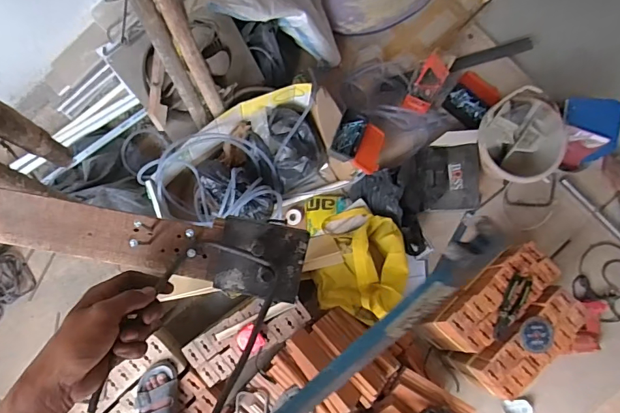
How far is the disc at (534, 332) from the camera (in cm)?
116.4
